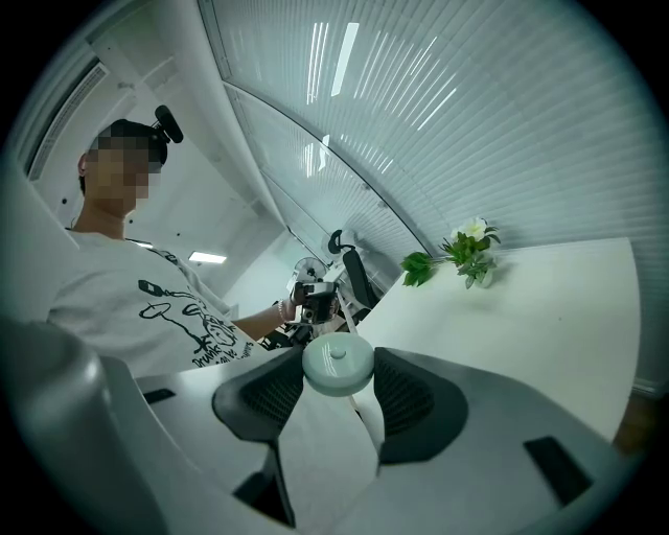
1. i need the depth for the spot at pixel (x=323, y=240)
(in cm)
231.3 centimetres
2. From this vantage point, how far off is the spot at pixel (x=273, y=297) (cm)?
461.1 centimetres
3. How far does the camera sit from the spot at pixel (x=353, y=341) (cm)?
9.6 centimetres
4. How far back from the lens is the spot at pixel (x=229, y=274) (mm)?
4529 millimetres
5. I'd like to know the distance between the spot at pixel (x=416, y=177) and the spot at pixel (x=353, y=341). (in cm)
57.2 centimetres
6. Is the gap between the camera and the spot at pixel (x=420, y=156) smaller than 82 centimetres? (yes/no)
Yes
